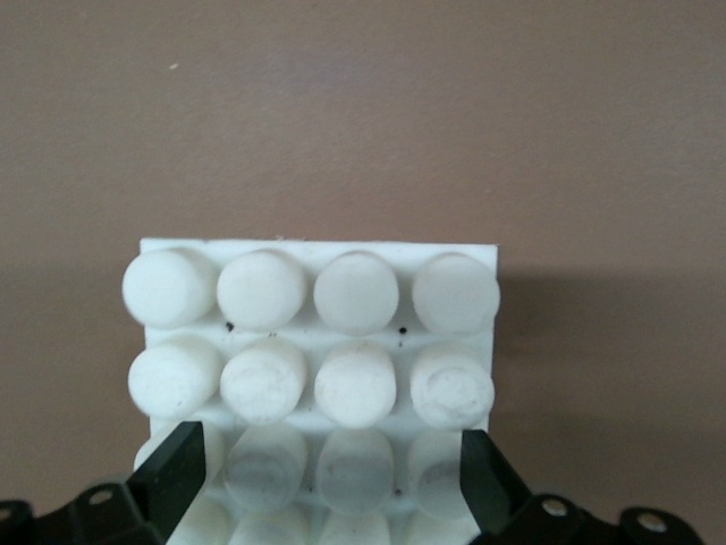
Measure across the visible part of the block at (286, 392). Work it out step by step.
Physical size ~ 11.4 cm
Edge pixels: (130, 391), (494, 394)
Size in the image = sqrt((494 - 130)**2 + (394 - 391)**2) = 364 px
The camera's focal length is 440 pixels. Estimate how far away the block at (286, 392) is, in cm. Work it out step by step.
Distance = focal length * physical size / size in the image = 440 * 11.4 / 364 = 13.8 cm
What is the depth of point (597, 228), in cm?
15.6
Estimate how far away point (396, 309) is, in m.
0.149
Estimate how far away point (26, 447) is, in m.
0.179
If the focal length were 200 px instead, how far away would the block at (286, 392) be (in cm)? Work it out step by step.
Distance = focal length * physical size / size in the image = 200 * 11.4 / 364 = 6.3 cm
